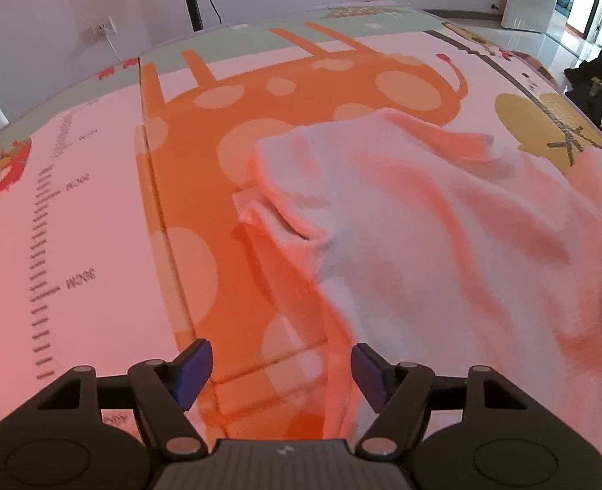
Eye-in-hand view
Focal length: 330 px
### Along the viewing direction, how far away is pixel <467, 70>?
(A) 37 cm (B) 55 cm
A

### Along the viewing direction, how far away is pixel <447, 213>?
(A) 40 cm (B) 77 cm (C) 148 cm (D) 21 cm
D

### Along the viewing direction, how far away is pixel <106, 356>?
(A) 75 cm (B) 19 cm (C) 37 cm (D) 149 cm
B

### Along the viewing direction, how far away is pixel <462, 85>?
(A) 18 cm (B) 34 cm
B

